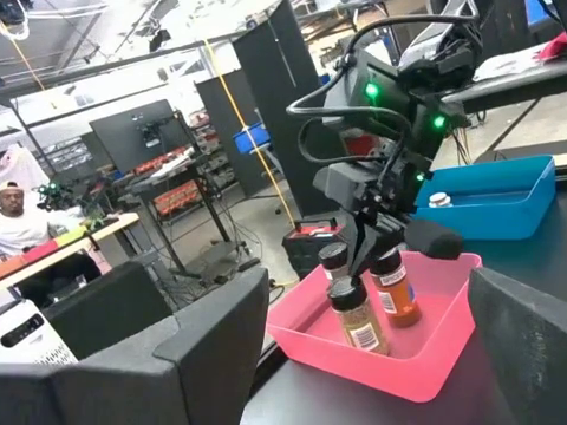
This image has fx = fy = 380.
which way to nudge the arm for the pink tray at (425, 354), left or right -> right
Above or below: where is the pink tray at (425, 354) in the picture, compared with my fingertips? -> below
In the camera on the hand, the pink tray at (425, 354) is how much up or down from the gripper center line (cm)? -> 19.4cm down
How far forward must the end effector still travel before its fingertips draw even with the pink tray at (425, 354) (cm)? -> 20.1cm
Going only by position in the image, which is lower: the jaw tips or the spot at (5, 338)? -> the spot at (5, 338)
